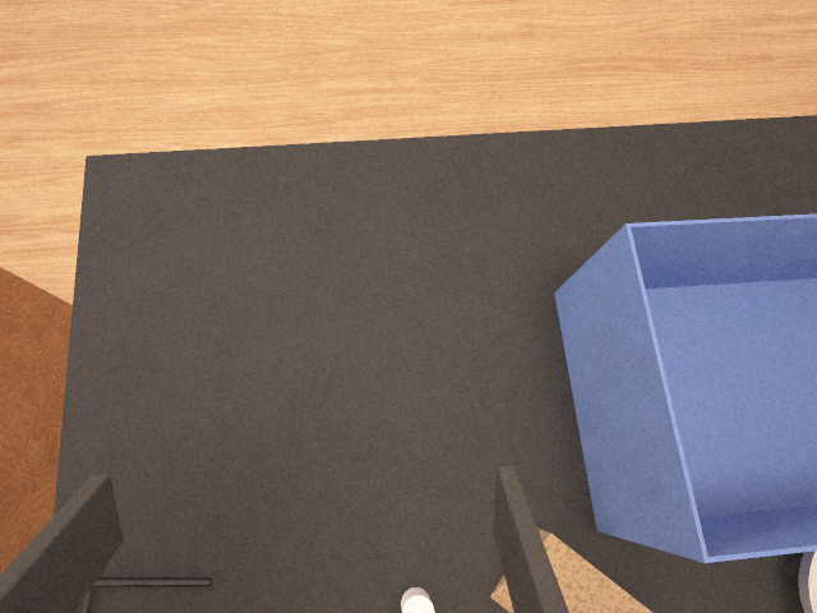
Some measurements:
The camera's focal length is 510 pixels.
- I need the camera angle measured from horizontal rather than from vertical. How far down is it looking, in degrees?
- 72 deg.
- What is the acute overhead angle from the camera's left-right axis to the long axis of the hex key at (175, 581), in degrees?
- 1 deg.
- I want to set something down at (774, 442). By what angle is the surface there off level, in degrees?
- 0 deg.
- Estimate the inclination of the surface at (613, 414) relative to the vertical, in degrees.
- 0 deg.
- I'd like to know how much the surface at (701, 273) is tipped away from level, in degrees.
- 90 deg.
